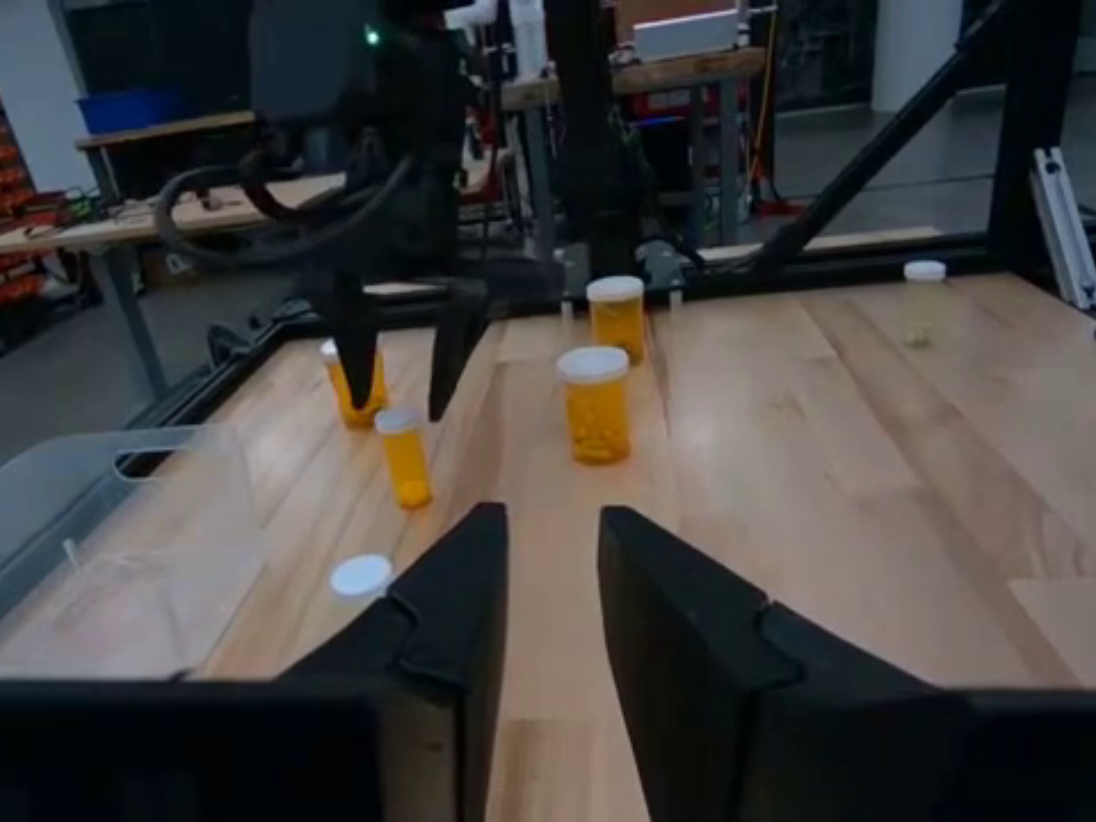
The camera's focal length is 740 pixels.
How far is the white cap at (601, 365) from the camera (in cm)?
45.9
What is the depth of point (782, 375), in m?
0.561
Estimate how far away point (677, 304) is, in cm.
73.7
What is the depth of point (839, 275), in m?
0.716
